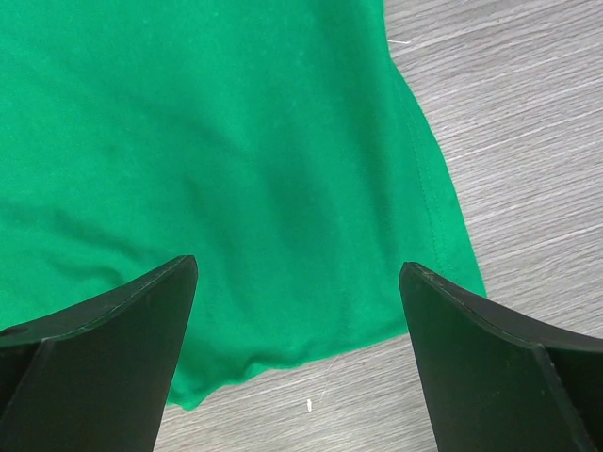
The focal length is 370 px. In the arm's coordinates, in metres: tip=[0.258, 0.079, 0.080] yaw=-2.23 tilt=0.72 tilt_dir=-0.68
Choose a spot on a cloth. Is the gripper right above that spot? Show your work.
Cloth: at (250, 136)
Going straight down, the gripper lands at: (295, 239)
Gap right in the image ≈ -0.026 m
Gap up in the image ≈ 0.057 m
Image right, in the arm's axes = (cos(yaw), sin(yaw)) = (cos(-2.23), sin(-2.23)) = (-0.612, -0.790)
Image up, in the arm's axes = (-sin(yaw), cos(yaw)) = (0.790, -0.612)
Move = gap right × image right + gap up × image up = -0.026 × (-0.612, -0.790) + 0.057 × (0.790, -0.612) = (0.061, -0.014) m
Target = tip + move = (0.258, 0.079) + (0.061, -0.014) = (0.319, 0.065) m
Length of the move = √(0.061² + (-0.014)²) = 0.063 m
Lined up (within 0.02 m)? 0.063 ≥ 0.02, so no
